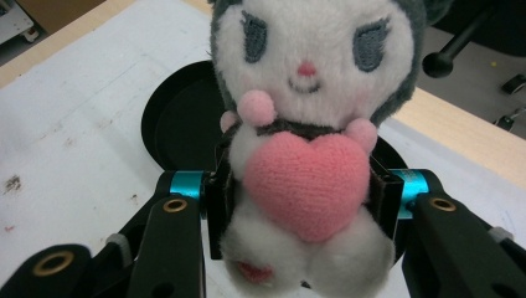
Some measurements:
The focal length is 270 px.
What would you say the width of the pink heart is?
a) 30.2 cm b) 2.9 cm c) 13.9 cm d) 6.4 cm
b)
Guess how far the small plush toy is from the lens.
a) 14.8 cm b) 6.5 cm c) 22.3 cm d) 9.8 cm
b)
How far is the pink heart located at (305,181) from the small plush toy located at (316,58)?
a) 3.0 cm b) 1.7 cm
a)
